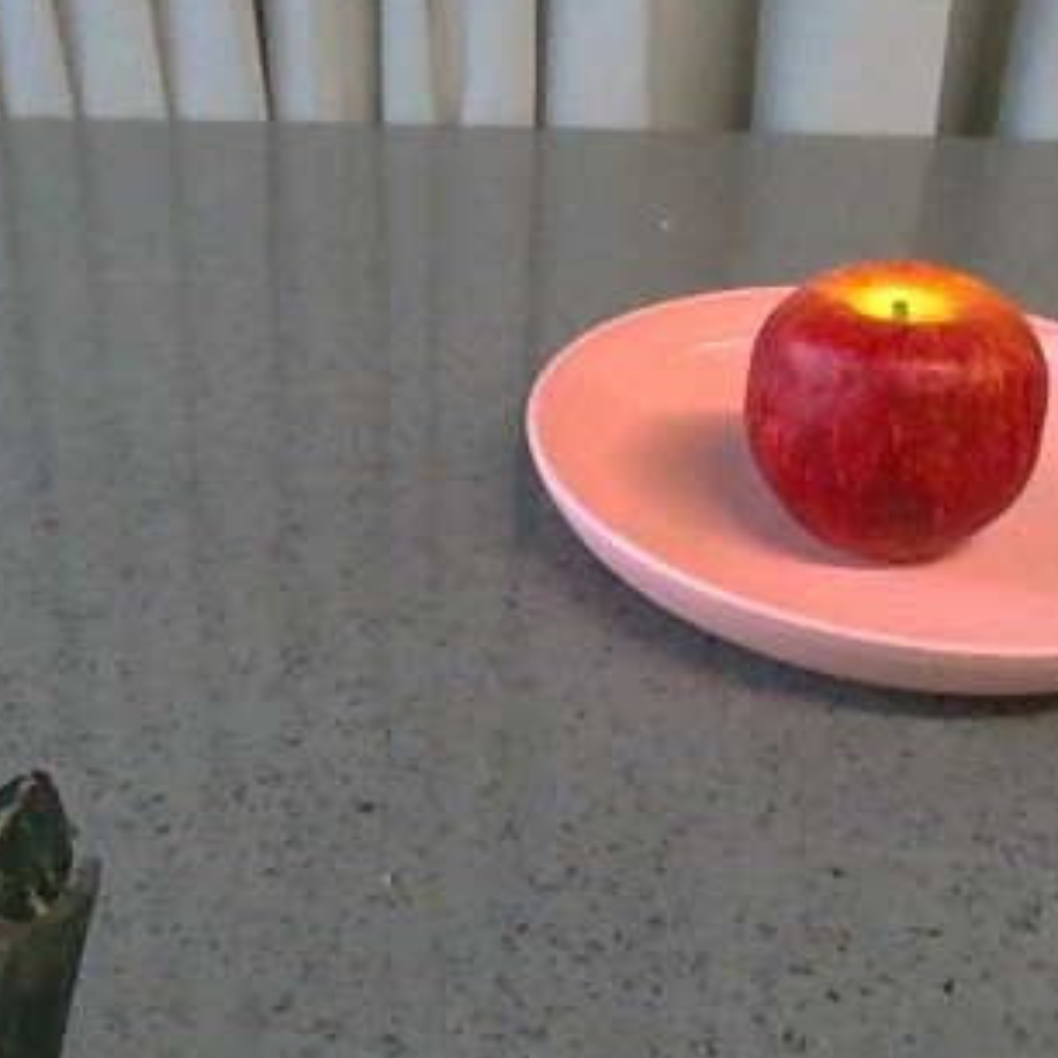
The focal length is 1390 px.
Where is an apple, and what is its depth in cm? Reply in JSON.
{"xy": [897, 375], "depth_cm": 30.8}
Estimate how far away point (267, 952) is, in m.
0.239
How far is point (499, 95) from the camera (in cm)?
71.4
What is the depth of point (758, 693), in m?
0.305
